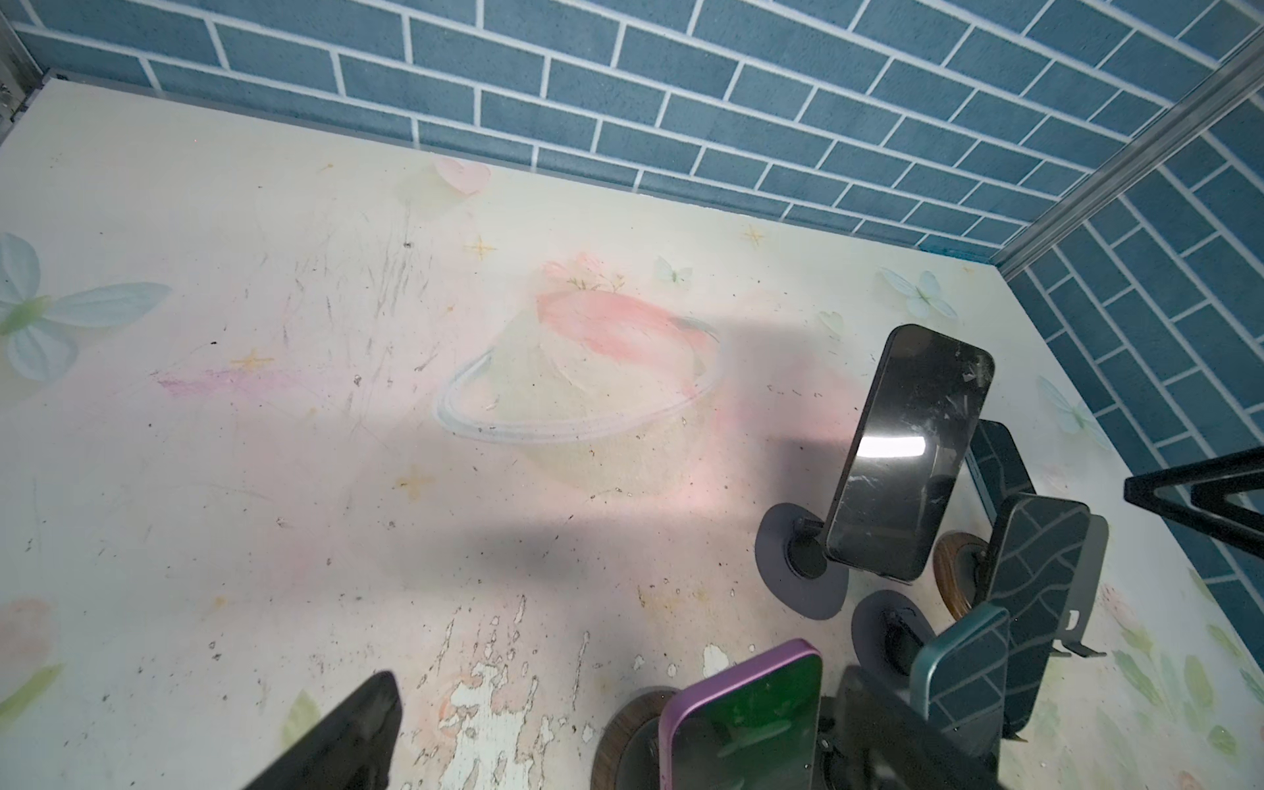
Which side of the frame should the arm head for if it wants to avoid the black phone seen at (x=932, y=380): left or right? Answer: left
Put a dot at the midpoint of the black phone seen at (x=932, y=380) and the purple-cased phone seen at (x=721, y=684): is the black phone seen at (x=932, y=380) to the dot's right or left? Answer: right
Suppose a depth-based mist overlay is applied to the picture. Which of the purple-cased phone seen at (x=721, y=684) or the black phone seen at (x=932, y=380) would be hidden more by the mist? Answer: the black phone
